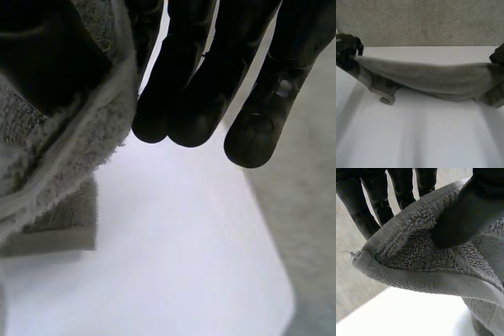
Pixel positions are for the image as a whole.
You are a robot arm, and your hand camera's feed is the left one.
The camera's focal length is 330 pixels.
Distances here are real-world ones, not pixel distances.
**What's the straight distance from the spot at pixel [157, 247] over to the spot at pixel [181, 234]? Round it. Reply in plain English.**
They're about 2 inches apart.

**Depth to the spot at pixel [115, 170], please. Round it. Reply in plain English.**
I'd say 19 inches.

**Which is the closer of the two, the spot at pixel [197, 203] or the spot at pixel [181, 305]? Reply in plain English.**
The spot at pixel [181, 305], it seems.

**How far back is the spot at pixel [168, 166] relative to the spot at pixel [104, 191], as seen by the camera? Round it. Reply in plain English.**
That's about 4 inches.

**What is the depth value of the spot at pixel [181, 234]? Round it. Reply in plain English.**
About 21 inches.

**How far does the camera sit from the spot at pixel [157, 247]? Round it. Reply in plain English.**
19 inches.

